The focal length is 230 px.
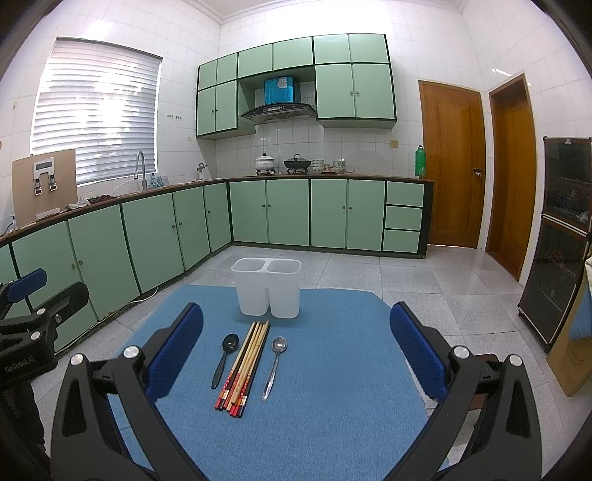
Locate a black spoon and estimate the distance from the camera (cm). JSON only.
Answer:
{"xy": [223, 359], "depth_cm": 36.4}

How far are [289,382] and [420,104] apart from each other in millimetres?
2803

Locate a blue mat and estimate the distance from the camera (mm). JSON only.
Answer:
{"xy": [325, 399], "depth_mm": 290}

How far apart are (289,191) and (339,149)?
32.23 inches

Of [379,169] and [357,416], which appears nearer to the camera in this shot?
[357,416]

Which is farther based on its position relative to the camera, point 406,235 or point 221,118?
point 221,118

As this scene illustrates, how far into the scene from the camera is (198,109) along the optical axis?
2.282 metres

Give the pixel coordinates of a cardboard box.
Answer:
(570, 355)

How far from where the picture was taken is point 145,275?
4.578 ft

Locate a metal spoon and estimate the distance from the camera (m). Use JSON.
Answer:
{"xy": [273, 366], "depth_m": 0.359}

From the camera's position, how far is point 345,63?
66.59 inches

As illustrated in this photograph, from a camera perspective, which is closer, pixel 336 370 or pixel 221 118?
pixel 336 370

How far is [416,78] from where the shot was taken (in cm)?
183.8

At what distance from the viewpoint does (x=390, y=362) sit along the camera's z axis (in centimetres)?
35.2

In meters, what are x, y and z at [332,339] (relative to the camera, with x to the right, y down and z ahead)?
(0.071, 0.198, 0.429)

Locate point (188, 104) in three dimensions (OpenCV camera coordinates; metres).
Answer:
(-1.321, -1.687, 2.159)

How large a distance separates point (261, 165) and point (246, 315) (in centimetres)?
216.2

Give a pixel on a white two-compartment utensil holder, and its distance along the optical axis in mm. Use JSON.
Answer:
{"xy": [266, 286], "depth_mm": 483}

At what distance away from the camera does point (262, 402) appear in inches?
11.30

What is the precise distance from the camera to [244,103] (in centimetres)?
225.5

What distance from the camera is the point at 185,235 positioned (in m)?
1.776

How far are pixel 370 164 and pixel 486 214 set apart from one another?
1586mm
